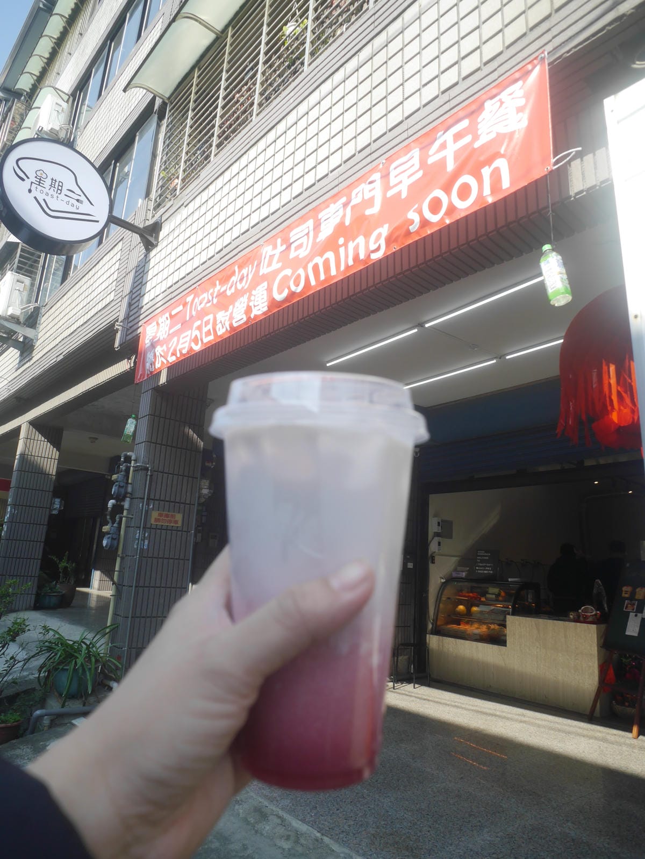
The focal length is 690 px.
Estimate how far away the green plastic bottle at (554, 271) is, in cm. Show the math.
Edges: (546, 244), (562, 306)
Real span ≈ 21.2 cm
Span in the image = √((562 − 546)² + (306 − 244)²) = 64 px
Depth = focal length × real span ÷ span in the image = 690 × 21.2 ÷ 64 = 228.6 cm
